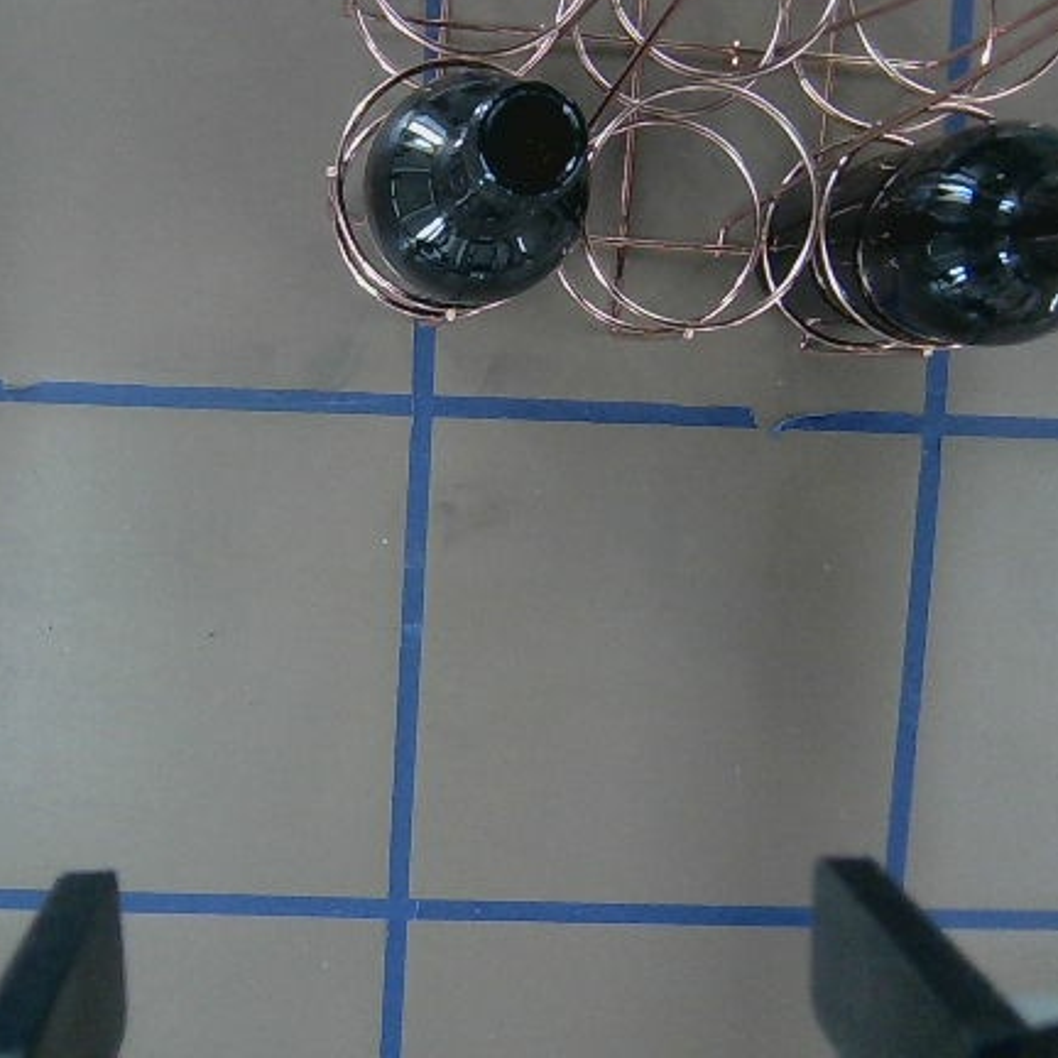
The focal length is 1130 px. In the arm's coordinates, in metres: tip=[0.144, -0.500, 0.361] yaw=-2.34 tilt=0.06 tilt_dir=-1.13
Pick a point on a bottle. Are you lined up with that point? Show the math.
Bottle: pixel (476, 170)
Where the gripper would land: (388, 567)
Offset right in the image ~ 0.015 m
Offset up in the image ~ 0.125 m
Image right, in the arm's axes = (cos(yaw), sin(yaw)) = (cos(-2.34), sin(-2.34)) = (-0.696, -0.718)
Image up, in the arm's axes = (-sin(yaw), cos(yaw)) = (0.718, -0.696)
Move = offset right * image right + offset up * image up = 0.015 * (-0.696, -0.718) + 0.125 * (0.718, -0.696) = (0.079, -0.098) m
Goal = tip + move = (0.144, -0.500) + (0.079, -0.098) = (0.223, -0.598) m
Length of the move = sqrt(0.079**2 + (-0.098)**2) = 0.126 m
Lined up (within 0.02 m)? 0.126 >= 0.02, so no
